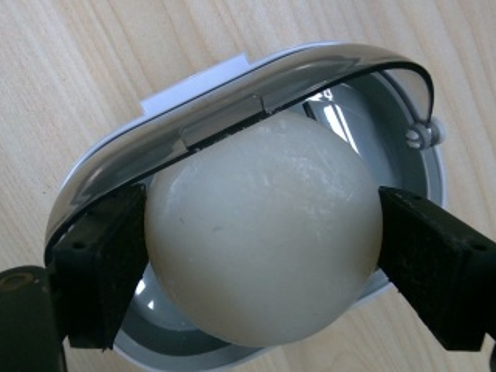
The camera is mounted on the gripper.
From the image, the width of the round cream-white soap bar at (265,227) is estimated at 5.7 centimeters.
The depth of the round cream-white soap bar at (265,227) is 7.6 centimeters.
